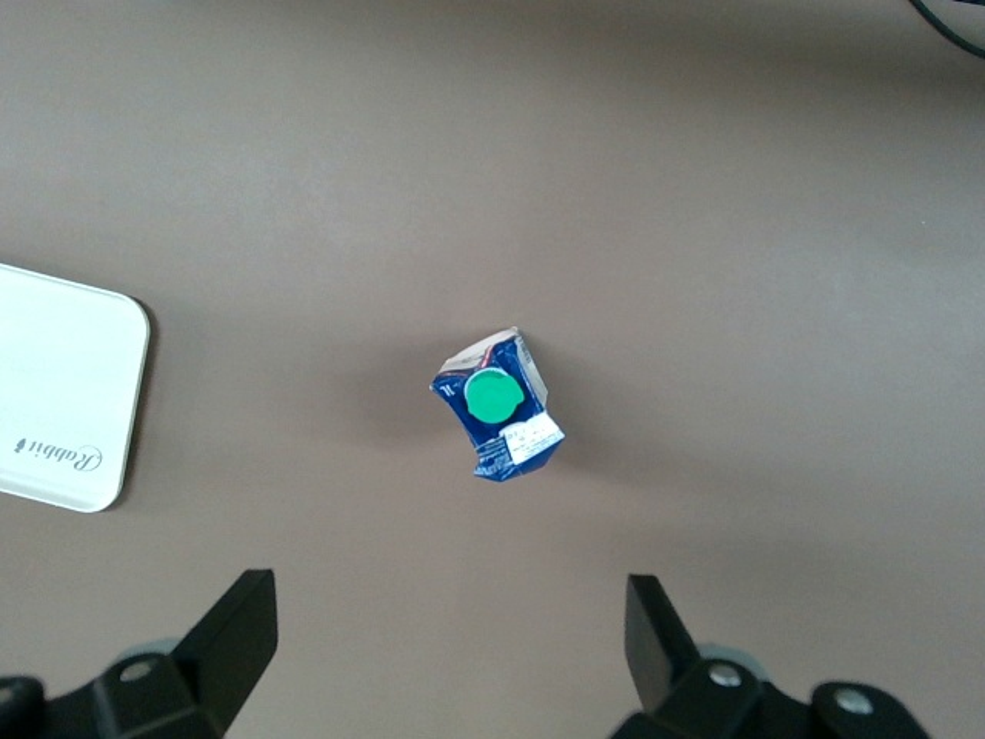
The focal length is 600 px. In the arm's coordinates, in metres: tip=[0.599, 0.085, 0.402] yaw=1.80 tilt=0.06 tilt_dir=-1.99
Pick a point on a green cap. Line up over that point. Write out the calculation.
Green cap: at (494, 396)
Going straight down, the gripper lands at: (493, 438)
Offset right in the image ≈ 0.001 m
Offset up in the image ≈ 0.027 m
Image right, in the arm's axes = (cos(yaw), sin(yaw)) = (cos(1.80), sin(1.80)) = (-0.227, 0.974)
Image up, in the arm's axes = (-sin(yaw), cos(yaw)) = (-0.974, -0.227)
Move = offset right * image right + offset up * image up = 0.001 * (-0.227, 0.974) + 0.027 * (-0.974, -0.227) = (-0.027, -0.005) m
Goal = tip + move = (0.599, 0.085) + (-0.027, -0.005) = (0.572, 0.080) m
Distance to move = sqrt((-0.027)^2 + (-0.005)^2) = 0.027 m
Lined up already (within 0.02 m)? 0.027 >= 0.02, so no
